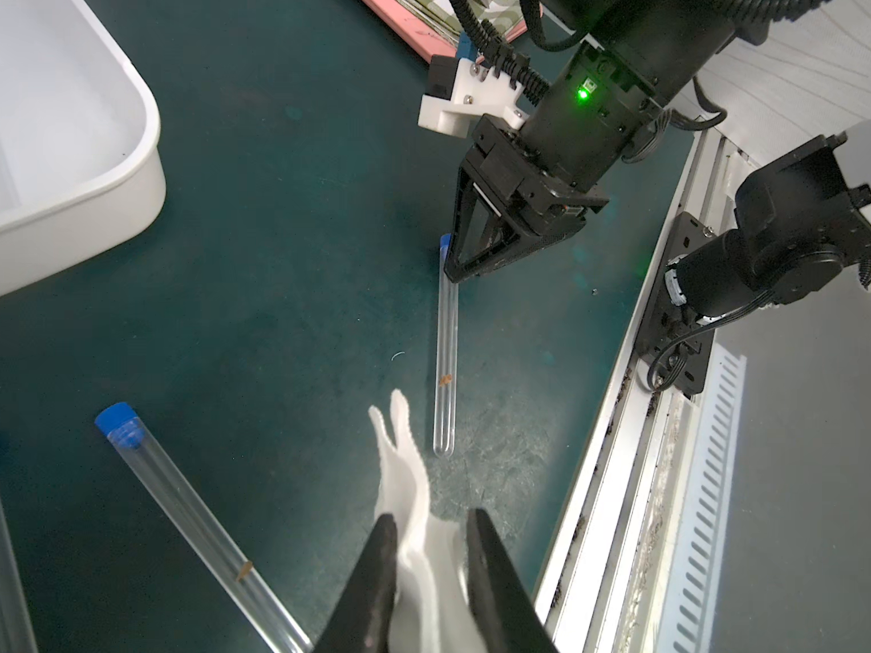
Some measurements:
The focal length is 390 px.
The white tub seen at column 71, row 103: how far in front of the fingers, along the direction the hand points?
232 millimeters along the approach axis.
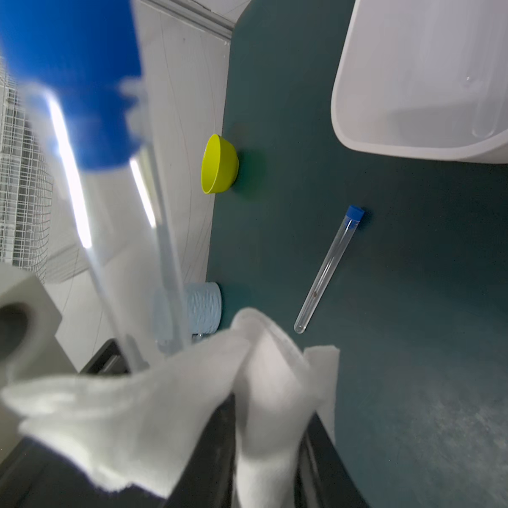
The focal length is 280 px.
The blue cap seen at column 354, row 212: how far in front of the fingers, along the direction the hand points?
205 millimeters along the approach axis.
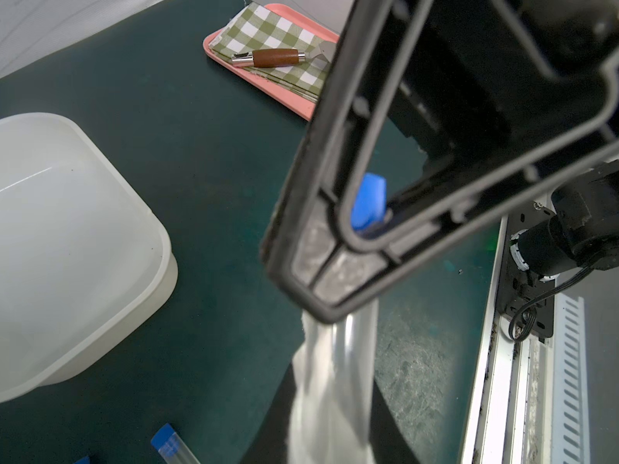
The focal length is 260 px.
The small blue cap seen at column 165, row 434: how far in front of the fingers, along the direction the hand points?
59 millimeters along the approach axis.
